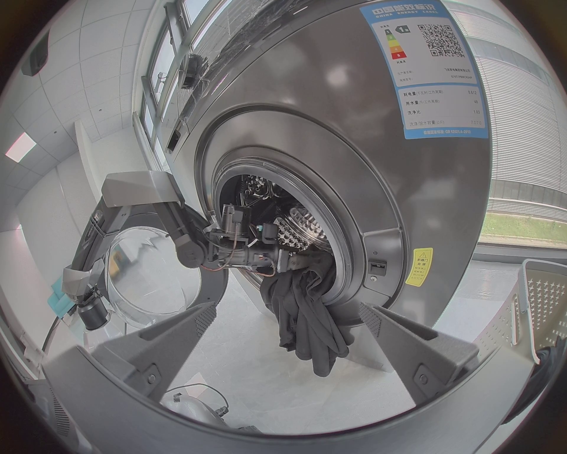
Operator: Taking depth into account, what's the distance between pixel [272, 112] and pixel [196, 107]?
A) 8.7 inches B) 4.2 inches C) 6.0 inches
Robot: C
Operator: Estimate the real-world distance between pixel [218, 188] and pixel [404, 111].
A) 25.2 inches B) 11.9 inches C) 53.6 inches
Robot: B
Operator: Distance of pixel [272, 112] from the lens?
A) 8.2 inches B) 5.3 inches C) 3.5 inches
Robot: B
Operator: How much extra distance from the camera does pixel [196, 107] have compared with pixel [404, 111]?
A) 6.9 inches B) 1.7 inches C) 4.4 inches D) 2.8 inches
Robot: C
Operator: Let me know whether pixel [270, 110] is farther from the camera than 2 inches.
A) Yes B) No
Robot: A
